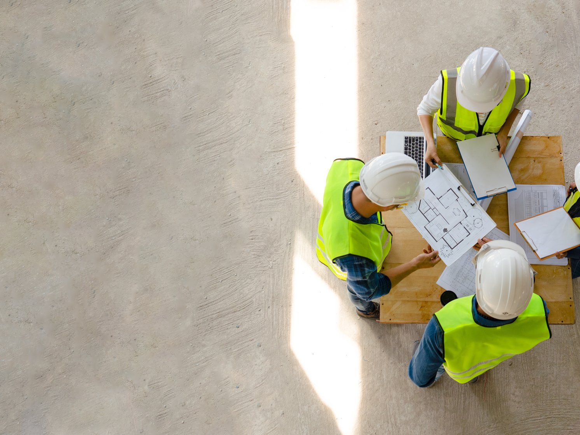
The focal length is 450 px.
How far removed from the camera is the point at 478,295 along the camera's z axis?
84.3 inches

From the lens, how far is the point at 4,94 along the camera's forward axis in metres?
4.59

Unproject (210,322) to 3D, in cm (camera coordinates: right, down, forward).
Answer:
(-67, 89, 382)

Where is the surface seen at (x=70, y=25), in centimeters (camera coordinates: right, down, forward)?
(-228, -199, 471)

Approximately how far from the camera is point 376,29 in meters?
4.33

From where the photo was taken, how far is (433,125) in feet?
10.9

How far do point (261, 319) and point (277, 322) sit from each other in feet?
0.43

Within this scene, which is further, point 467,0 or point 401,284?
point 467,0

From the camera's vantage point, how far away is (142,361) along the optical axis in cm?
379

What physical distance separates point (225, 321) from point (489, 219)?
2.28 m

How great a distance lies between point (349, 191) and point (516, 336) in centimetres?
112

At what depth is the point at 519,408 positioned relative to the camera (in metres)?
3.36

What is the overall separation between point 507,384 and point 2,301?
4.34 meters

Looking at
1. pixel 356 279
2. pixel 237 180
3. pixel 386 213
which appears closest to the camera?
pixel 356 279

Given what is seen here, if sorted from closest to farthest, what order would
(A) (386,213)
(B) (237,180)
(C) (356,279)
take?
(C) (356,279) → (A) (386,213) → (B) (237,180)

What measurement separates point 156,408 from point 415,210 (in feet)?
8.69

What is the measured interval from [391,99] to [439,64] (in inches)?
22.9

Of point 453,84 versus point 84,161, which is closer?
point 453,84

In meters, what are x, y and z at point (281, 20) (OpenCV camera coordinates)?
(-0.08, -1.98, 4.50)

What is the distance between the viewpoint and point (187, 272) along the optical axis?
396 cm

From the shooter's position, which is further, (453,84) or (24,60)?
(24,60)

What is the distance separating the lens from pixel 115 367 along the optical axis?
380 centimetres

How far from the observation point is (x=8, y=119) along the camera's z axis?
14.8 feet
